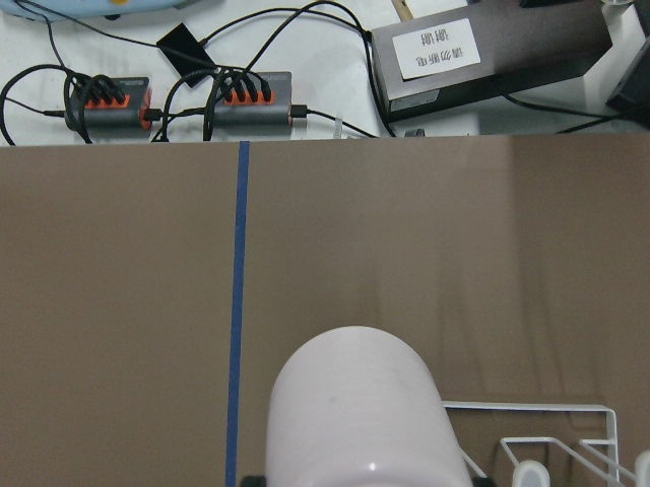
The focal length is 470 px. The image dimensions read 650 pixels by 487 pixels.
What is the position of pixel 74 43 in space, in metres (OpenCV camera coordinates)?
(-0.319, -0.253, 0.593)

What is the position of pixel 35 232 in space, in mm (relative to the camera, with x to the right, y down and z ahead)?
(-286, -9, 461)

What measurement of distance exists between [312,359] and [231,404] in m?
0.287

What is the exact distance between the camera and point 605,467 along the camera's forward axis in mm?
389

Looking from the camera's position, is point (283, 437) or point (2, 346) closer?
point (283, 437)

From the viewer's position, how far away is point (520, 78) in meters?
0.488

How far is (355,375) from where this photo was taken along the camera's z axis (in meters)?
0.156

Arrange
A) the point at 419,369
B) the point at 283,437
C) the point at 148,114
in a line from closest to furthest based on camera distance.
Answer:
the point at 283,437 < the point at 419,369 < the point at 148,114

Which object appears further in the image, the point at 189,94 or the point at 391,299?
the point at 189,94

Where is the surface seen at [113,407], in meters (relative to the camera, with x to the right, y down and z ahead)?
(-0.198, 0.154, 0.436)

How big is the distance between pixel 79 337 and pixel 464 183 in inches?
15.27

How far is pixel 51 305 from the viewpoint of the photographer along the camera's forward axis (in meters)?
0.452

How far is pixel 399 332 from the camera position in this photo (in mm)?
417

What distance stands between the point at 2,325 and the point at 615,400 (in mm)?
564

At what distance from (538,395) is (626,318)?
0.326ft

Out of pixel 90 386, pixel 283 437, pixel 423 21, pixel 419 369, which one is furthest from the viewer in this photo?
pixel 423 21

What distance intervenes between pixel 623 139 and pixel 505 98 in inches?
5.84

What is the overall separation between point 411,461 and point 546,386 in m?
0.325

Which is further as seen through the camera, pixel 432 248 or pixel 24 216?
pixel 24 216

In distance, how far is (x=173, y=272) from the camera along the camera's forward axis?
443 mm

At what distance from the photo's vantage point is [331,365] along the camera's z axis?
0.534 ft

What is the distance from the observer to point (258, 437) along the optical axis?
42.0cm

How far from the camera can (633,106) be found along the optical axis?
1.598 feet
